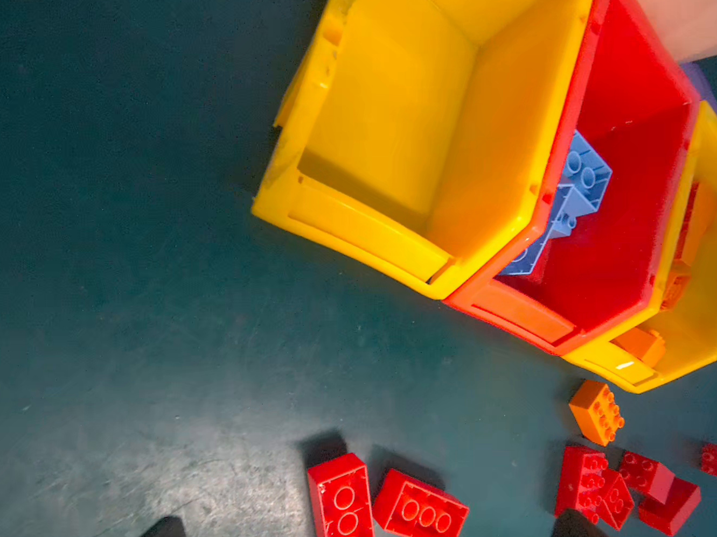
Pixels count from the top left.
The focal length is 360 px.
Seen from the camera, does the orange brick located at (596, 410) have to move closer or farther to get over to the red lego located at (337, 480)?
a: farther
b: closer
b
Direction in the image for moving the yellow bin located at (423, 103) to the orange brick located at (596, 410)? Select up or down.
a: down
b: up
a
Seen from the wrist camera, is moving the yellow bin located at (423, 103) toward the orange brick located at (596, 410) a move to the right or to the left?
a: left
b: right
b
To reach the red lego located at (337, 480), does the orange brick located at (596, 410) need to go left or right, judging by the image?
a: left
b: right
a
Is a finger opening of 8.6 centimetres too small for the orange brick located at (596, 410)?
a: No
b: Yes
a
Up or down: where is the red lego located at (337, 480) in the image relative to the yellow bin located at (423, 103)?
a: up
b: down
b
